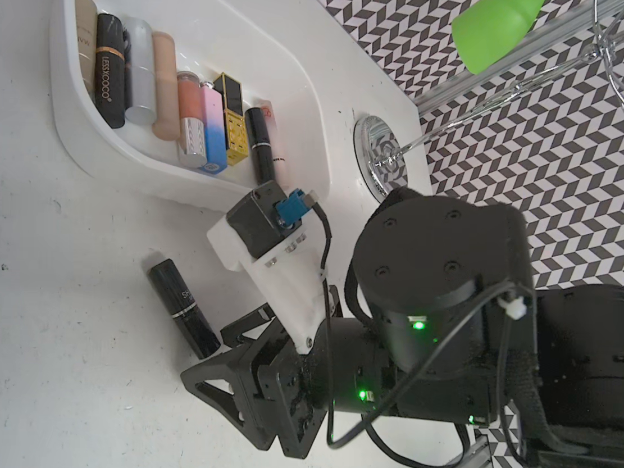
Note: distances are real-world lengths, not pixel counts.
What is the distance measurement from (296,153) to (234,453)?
299 mm

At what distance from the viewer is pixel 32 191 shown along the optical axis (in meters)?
0.245

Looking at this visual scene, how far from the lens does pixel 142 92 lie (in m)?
0.313

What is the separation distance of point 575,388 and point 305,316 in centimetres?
13.5

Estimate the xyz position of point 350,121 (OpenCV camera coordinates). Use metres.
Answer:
(0.066, -0.172, 0.649)

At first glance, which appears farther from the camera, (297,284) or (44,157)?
(44,157)

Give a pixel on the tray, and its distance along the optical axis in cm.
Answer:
[199,14], 34.9 cm

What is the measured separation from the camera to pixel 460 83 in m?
0.878

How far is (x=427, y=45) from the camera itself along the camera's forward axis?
0.801 m

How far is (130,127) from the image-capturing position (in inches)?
12.46

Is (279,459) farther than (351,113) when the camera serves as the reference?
No

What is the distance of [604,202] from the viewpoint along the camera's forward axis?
72.0 cm

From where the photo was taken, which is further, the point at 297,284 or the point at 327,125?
the point at 327,125

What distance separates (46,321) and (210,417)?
14.0 centimetres

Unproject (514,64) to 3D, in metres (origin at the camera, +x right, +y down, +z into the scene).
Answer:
(0.428, -0.332, 0.844)

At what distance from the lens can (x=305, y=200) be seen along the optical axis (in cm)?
24.7

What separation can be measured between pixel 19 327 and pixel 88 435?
0.249 feet

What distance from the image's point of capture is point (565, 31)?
0.796m
